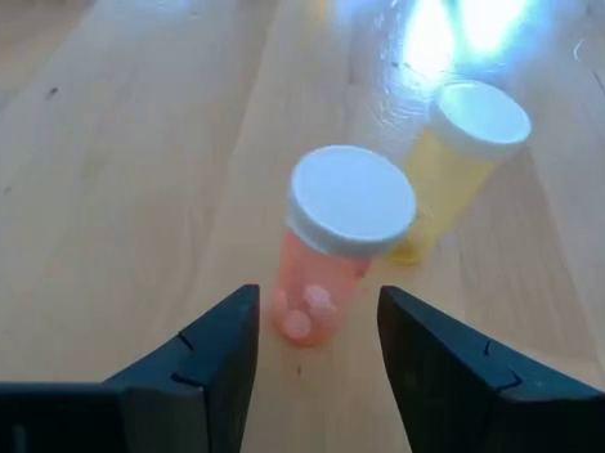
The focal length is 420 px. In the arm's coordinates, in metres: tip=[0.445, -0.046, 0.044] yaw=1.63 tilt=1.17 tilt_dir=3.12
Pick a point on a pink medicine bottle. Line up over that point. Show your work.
Pink medicine bottle: pixel (317, 286)
Spot straight below the gripper: (321, 307)
Offset right in the image ≈ -0.003 m
Offset up in the image ≈ 0.000 m
Image right, in the arm's axes = (cos(yaw), sin(yaw)) = (cos(1.63), sin(1.63)) = (-0.059, 0.998)
Image up, in the arm's axes = (-sin(yaw), cos(yaw)) = (-0.998, -0.059)
Move = offset right × image right + offset up × image up = -0.003 × (-0.059, 0.998) + 0.000 × (-0.998, -0.059) = (0.000, -0.003) m
New position = tip + move = (0.445, -0.046) + (0.000, -0.003) = (0.445, -0.049) m
Length of the move = √(0.000² + (-0.003)²) = 0.003 m
Lined up before the move (within 0.02 m)? 0.003 < 0.02, so yes
